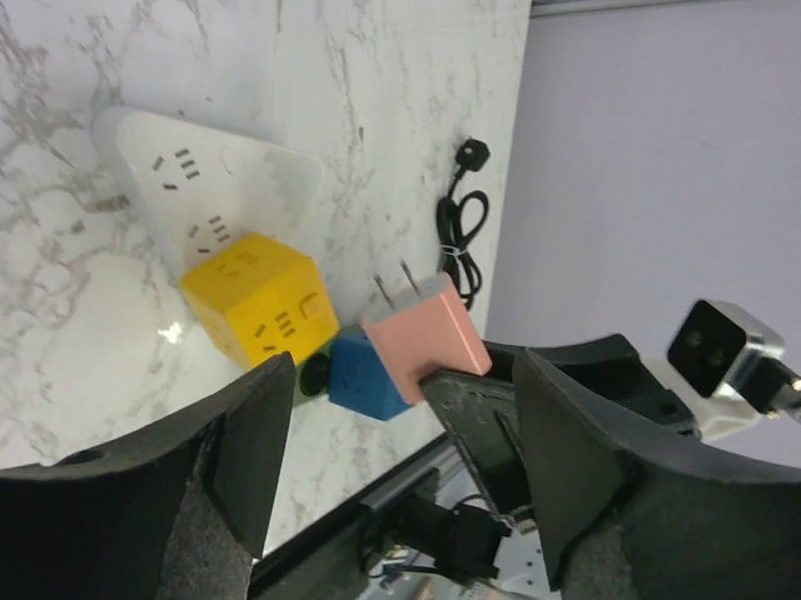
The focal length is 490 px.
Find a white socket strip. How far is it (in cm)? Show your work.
Location: (204, 186)
Opposite edges: (176, 276), (213, 128)
Span in the image = √((213 − 176)² + (276 − 128)²) = 153 px
Physical span ≈ 9.0 cm
Distance = focal length × physical span ÷ span in the image = 490 × 9.0 ÷ 153 = 28.8 cm
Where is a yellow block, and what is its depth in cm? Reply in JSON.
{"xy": [257, 296], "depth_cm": 25.7}
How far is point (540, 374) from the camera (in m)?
0.119
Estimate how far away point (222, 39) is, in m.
0.309
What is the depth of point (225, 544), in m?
0.091
